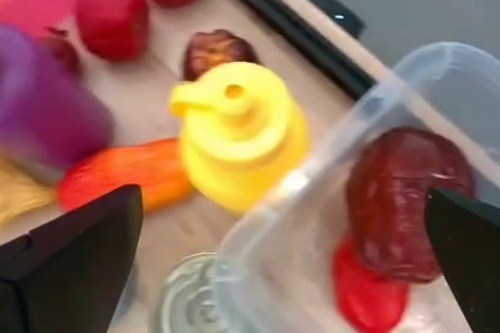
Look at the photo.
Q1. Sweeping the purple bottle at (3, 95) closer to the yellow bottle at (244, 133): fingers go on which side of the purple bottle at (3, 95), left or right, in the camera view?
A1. Left.

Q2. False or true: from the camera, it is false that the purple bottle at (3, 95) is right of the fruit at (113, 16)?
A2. True.

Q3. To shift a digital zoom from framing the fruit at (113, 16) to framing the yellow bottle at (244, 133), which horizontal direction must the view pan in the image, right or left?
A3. Right.

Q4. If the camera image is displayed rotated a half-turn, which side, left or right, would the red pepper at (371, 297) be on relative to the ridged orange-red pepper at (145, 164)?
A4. Left.

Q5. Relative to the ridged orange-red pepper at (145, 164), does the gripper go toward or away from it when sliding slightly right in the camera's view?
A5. Away from.

